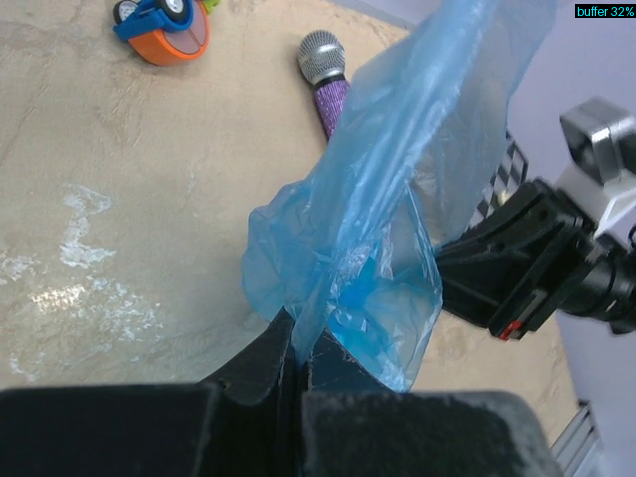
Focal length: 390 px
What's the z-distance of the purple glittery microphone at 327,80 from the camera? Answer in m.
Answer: 0.409 metres.
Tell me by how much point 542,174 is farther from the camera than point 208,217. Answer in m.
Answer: 0.424 metres.
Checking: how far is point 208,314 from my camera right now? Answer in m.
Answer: 0.313 metres.
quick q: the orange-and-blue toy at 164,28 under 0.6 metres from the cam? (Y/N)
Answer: Y.
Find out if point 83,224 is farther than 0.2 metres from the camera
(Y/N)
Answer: Y.
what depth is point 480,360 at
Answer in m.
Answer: 0.550 metres.
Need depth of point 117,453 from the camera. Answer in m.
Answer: 0.030 metres.
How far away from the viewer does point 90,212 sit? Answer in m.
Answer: 0.273 metres.
